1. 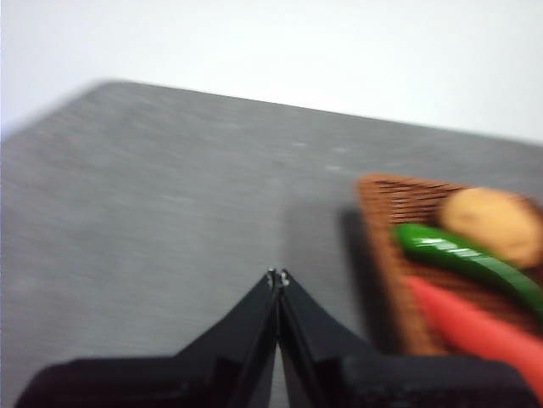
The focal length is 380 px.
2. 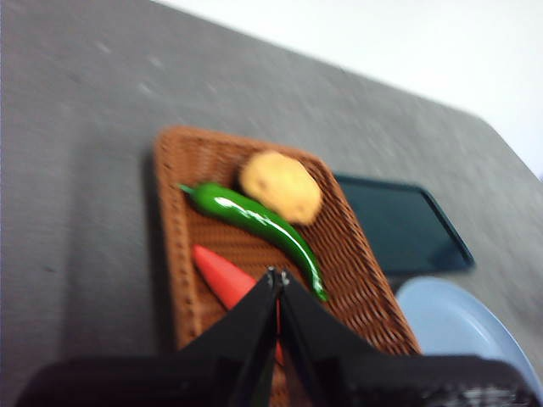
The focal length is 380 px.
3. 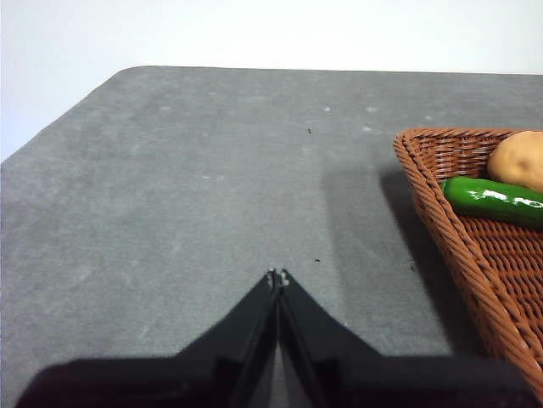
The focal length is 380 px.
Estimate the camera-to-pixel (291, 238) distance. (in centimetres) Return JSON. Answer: {"value_cm": 32.4}
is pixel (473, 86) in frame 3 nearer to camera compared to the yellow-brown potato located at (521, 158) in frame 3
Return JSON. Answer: {"value": false}
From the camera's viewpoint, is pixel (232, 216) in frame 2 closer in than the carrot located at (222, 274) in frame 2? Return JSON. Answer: {"value": false}
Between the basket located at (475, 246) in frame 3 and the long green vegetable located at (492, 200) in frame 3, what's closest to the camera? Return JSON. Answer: {"value": "basket"}
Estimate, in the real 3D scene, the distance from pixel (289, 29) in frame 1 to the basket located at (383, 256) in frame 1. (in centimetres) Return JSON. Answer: {"value_cm": 52.7}
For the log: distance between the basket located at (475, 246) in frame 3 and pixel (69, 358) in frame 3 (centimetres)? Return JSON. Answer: {"value_cm": 24.7}
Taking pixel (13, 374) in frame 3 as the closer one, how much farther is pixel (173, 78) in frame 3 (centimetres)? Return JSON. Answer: {"value_cm": 45.0}
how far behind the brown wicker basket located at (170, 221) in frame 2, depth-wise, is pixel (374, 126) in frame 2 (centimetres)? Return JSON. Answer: {"value_cm": 43.3}
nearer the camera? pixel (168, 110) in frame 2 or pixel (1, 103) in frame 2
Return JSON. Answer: {"value": "pixel (1, 103) in frame 2"}
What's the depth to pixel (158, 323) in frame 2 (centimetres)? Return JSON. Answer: {"value_cm": 29.1}
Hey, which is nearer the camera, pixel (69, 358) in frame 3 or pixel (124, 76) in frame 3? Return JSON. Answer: {"value": "pixel (69, 358) in frame 3"}
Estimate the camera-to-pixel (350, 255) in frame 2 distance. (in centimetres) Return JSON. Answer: {"value_cm": 37.4}
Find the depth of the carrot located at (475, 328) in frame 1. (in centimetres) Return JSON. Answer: {"value_cm": 26.4}
